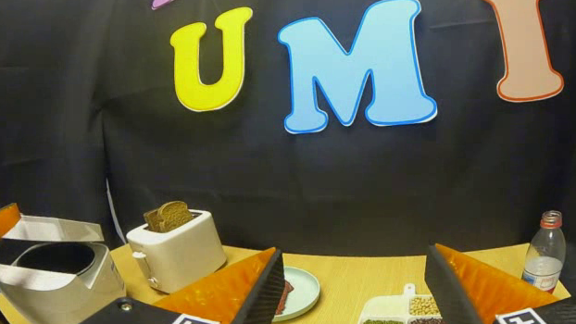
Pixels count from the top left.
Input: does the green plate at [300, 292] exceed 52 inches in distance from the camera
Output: no
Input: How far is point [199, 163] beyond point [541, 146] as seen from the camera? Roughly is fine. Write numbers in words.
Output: sixteen inches
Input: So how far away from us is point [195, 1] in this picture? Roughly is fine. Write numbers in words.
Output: thirty inches
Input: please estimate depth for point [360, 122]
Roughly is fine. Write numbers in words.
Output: twenty-three inches
